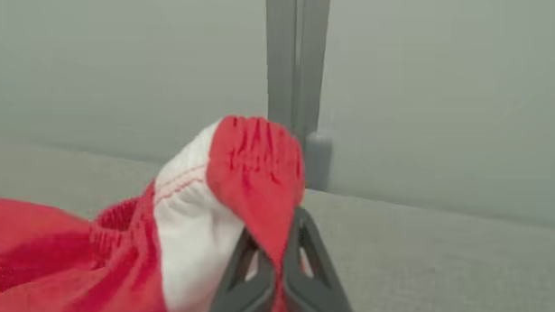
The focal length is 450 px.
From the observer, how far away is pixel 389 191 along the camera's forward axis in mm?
692

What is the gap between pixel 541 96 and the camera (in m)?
0.547

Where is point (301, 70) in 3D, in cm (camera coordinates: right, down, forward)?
(3.3, -11.3, 60.9)

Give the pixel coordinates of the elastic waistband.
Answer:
[253, 169]

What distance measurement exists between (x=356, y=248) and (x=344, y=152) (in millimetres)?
349

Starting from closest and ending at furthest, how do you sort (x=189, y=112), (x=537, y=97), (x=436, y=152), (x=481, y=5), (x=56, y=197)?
(x=56, y=197) < (x=481, y=5) < (x=537, y=97) < (x=436, y=152) < (x=189, y=112)

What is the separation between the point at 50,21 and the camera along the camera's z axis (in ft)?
2.158

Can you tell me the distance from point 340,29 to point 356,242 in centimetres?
31.3

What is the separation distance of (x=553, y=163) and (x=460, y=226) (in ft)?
1.065

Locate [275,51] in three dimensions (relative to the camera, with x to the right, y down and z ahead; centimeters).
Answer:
(-0.2, -13.6, 60.0)

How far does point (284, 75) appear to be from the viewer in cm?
61.8

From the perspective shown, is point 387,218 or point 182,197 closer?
point 182,197

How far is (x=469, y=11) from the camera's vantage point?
0.512 metres

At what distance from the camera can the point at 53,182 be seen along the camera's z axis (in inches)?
15.09

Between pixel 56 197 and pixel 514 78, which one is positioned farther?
pixel 514 78

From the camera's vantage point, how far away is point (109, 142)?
30.74 inches

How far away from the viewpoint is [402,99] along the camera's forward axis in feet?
1.958

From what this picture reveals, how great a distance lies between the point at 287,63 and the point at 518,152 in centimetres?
32.7
